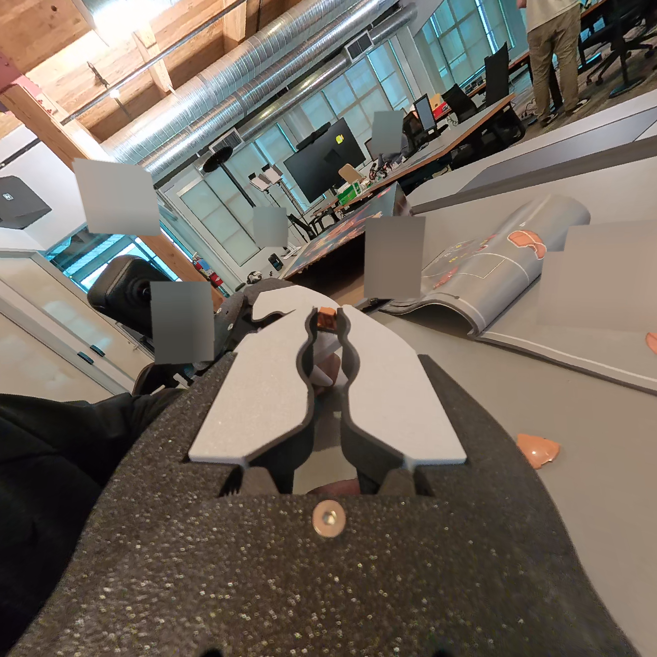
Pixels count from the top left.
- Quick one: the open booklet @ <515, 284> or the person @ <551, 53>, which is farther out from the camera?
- The person
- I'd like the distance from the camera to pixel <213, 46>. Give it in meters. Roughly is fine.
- 4.06 meters
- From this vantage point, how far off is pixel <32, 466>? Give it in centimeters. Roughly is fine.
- 24 centimeters
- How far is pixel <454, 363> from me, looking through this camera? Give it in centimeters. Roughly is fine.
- 21 centimeters
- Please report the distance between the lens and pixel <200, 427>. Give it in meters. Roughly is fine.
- 0.07 meters
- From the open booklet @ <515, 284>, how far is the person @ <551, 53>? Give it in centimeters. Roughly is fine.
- 412 centimeters
